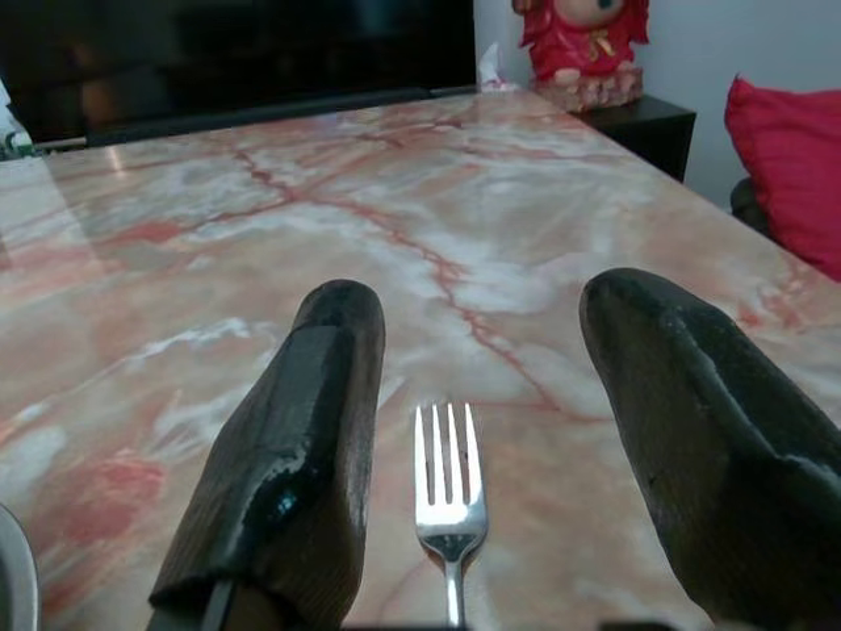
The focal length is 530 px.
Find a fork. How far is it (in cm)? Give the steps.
Pixel: (448, 505)
Edges: (415, 516), (486, 514)
Size in the image = √((486 − 415)² + (516 − 514)²) = 71 px
Real size ≈ 2.3 cm
Depth = focal length × real size ÷ size in the image = 530 × 2.3 ÷ 71 = 17.2 cm
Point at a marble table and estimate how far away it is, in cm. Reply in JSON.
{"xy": [263, 263], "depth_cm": 35.8}
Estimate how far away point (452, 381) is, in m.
0.24
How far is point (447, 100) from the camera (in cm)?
73.0
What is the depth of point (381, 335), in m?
0.10
